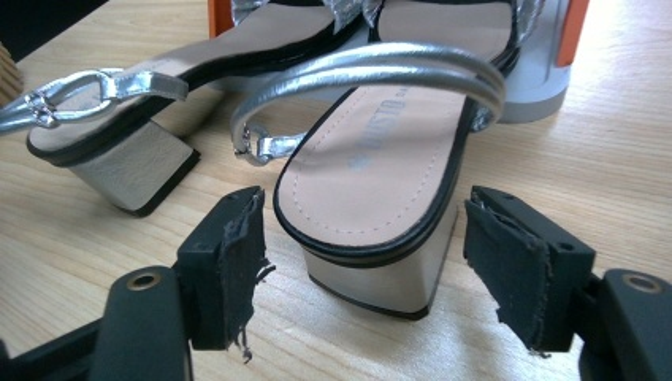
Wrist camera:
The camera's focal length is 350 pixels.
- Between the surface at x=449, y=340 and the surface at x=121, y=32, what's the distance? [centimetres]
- about 42.4 centimetres
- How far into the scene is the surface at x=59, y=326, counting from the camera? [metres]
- about 0.155 metres
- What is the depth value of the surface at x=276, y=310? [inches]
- about 5.4 inches
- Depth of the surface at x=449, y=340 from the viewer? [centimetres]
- about 11.6 centimetres
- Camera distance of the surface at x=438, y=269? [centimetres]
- about 12.1 centimetres
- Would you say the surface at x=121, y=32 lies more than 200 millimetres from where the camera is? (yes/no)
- yes
